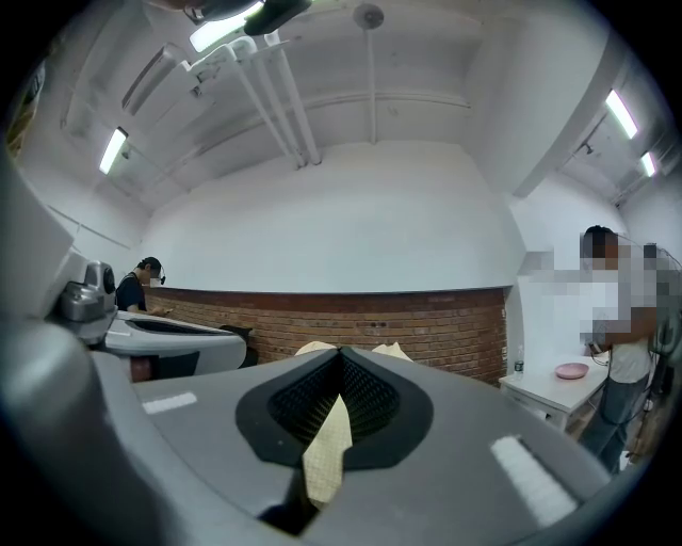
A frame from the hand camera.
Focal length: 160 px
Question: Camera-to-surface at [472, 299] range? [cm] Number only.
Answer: 107.3

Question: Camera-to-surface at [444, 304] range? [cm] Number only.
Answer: 110.8

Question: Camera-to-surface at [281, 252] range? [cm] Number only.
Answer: 131.9

